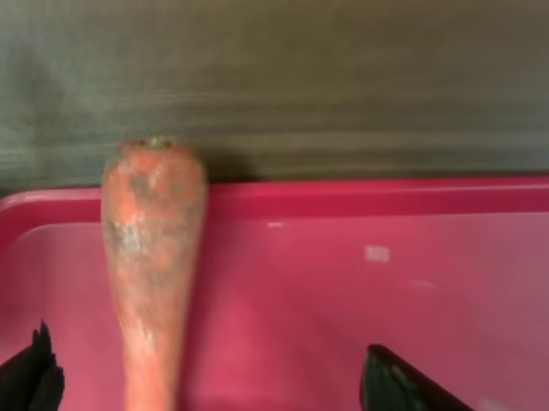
* **tool tip to the red tray at (x=499, y=275):** 15.9 centimetres
* **distance camera to the small orange carrot at (x=154, y=181):** 15.5 centimetres
* **the small orange carrot at (x=154, y=181) horizontal offset from tool tip:** left: 1.8 centimetres
